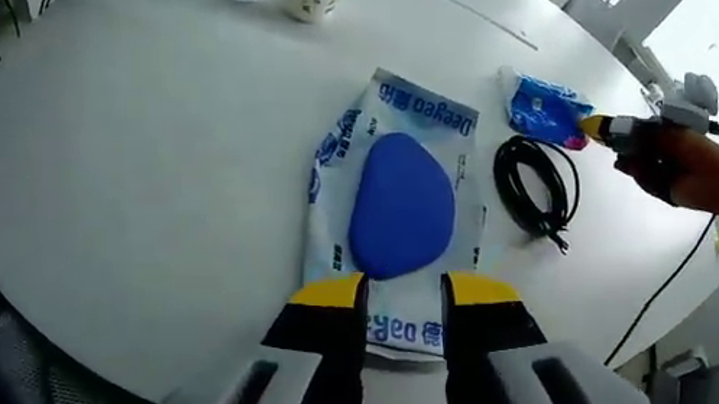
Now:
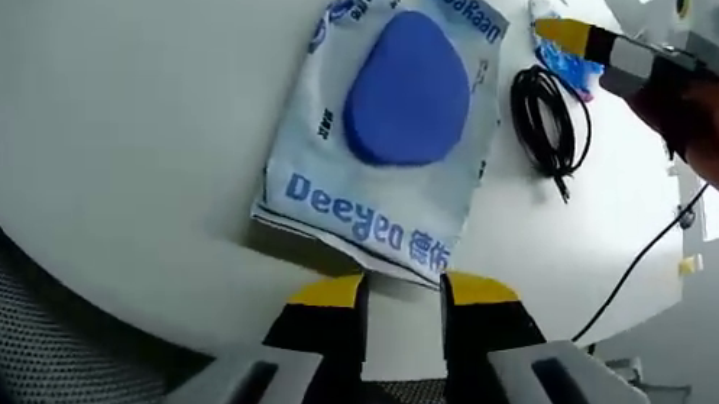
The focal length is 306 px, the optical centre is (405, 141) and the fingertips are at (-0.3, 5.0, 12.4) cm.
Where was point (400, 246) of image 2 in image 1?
[415, 337]
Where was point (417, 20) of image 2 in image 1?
[394, 140]
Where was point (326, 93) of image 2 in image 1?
[332, 231]
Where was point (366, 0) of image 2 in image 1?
[346, 137]
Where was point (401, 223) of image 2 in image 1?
[413, 320]
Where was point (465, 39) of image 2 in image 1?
[440, 141]
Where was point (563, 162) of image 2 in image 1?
[557, 217]
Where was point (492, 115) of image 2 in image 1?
[478, 205]
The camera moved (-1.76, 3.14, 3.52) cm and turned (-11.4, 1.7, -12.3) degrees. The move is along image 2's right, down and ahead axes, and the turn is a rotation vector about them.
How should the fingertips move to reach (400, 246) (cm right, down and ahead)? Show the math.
In image 1: (415, 337)
Lens distortion: too large to triangulate
Depth ≈ 13.1 cm
Right of the camera ≈ -0.2 cm
Down from the camera ≈ 4.7 cm
From the fingertips = (right, down, depth) - fingertips = (-0.2, 4.7, 13.1) - (-0.3, 5.0, 12.4) = (0.1, -0.3, 0.7) cm
Would closing now pinch that exact spot? maybe
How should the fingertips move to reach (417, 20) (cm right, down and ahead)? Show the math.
In image 1: (394, 140)
Lens distortion: too large to triangulate
Depth ≈ 19.2 cm
Right of the camera ≈ 0.8 cm
Down from the camera ≈ -8.0 cm
From the fingertips = (right, down, depth) - fingertips = (0.8, -8.0, 19.2) - (-0.3, 5.0, 12.4) = (1.1, -13.0, 6.8) cm
Would closing now pinch that exact spot? no
